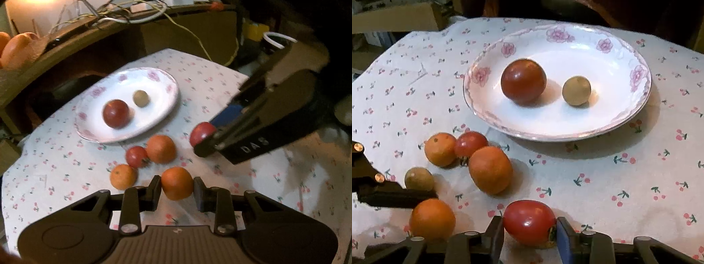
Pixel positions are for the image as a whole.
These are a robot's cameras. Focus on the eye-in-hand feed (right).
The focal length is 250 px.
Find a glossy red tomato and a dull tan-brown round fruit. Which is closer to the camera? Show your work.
Glossy red tomato: at (529, 221), depth ~ 13.8 cm
Dull tan-brown round fruit: at (576, 91), depth ~ 21.5 cm
Compare the depths: 13.8 < 21.5
Answer: glossy red tomato
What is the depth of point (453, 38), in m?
0.352
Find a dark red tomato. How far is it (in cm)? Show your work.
Position in the image: (524, 81)
Edges: (502, 72), (544, 91)
Span in pixels = sqrt((544 - 502)**2 + (91 - 72)**2) = 46 px
Actual span ~ 4.3 cm
Distance from the camera = focal length * actual span / span in pixels = 250 * 4.3 / 46 = 23.4 cm
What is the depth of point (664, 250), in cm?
7.6
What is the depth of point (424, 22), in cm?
37.2
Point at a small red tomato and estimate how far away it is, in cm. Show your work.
Position in the image: (471, 144)
Edges: (455, 153), (482, 134)
Span in pixels = sqrt((482 - 455)**2 + (153 - 134)**2) = 33 px
Actual span ~ 2.8 cm
Distance from the camera = focal length * actual span / span in pixels = 250 * 2.8 / 33 = 21.2 cm
